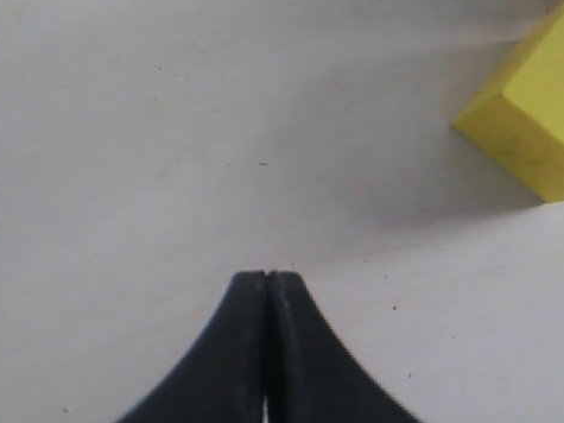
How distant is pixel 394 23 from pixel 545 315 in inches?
6.33

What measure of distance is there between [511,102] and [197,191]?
0.146 metres

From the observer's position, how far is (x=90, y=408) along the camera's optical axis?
274 mm

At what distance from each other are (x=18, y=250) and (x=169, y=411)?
0.234 metres

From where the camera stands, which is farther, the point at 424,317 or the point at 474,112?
the point at 424,317

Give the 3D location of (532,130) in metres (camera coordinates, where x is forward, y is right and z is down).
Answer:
(0.240, 0.102, -0.033)

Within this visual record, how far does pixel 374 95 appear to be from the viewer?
0.294 m

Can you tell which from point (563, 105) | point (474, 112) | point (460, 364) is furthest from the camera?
point (460, 364)

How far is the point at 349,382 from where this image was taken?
0.264 ft

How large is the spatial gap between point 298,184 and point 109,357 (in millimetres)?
119

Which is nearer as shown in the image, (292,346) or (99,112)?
(292,346)

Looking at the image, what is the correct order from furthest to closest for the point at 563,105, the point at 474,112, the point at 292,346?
the point at 474,112
the point at 563,105
the point at 292,346

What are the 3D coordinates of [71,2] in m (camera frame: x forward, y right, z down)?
(0.290, -0.107, -0.106)

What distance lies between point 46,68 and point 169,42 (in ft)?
0.204

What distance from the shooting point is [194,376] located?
80 mm

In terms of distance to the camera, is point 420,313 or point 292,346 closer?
point 292,346

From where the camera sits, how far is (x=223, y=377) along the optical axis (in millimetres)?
80

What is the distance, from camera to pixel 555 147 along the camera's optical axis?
0.240 metres

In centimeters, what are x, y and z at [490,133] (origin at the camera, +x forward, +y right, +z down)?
(27.0, 9.6, -3.6)

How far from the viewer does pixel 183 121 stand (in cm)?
28.7

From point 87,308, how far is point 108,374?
32mm

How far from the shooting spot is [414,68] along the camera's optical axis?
0.973 feet

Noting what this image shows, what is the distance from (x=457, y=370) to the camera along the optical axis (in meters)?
0.284
